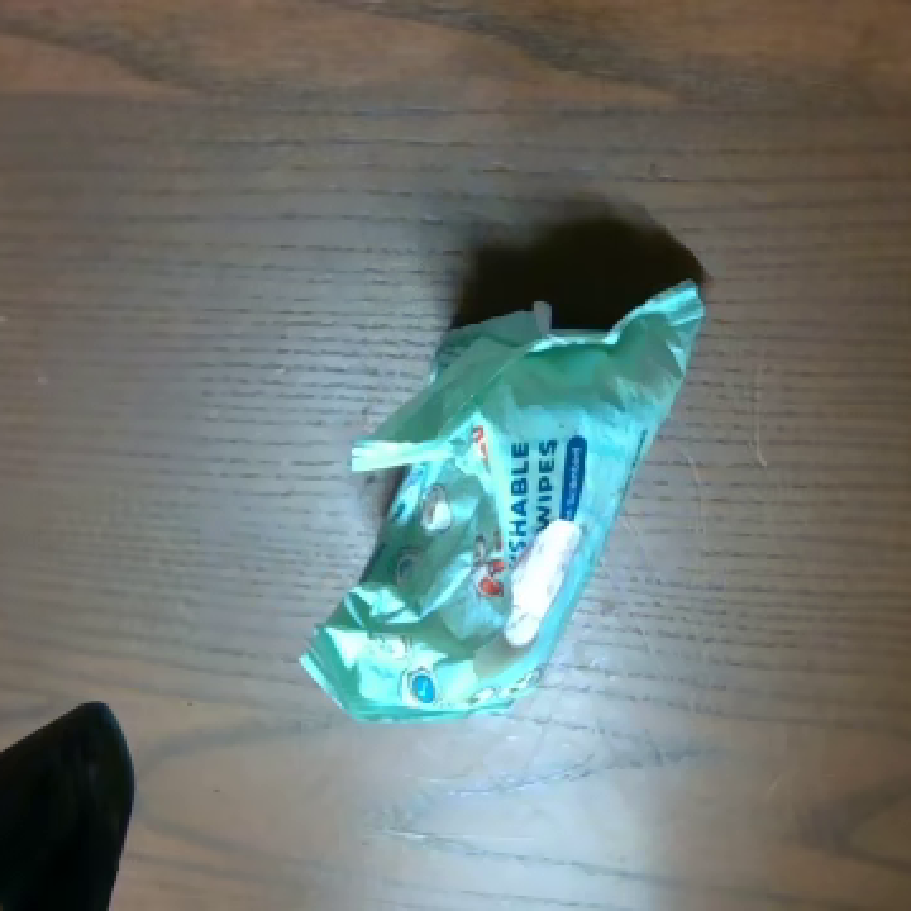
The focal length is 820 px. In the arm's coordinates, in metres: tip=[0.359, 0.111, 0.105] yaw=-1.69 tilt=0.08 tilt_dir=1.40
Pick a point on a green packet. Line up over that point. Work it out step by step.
Green packet: pixel (527, 428)
Where the gripper would land: (547, 483)
Offset right in the picture ≈ -0.004 m
Offset up in the picture ≈ 0.011 m
Picture right, in the arm's axes = (cos(yaw), sin(yaw)) = (cos(-1.69), sin(-1.69)) = (-0.119, -0.993)
Picture up, in the arm's axes = (-sin(yaw), cos(yaw)) = (0.993, -0.119)
Move = offset right * picture right + offset up * picture up = -0.004 * (-0.119, -0.993) + 0.011 * (0.993, -0.119) = (0.011, 0.003) m
Target = tip + move = (0.359, 0.111) + (0.011, 0.003) = (0.370, 0.114) m
Distance to move = sqrt(0.011^2 + 0.003^2) = 0.011 m
Already lined up (within 0.02 m)? 0.011 < 0.02, so yes
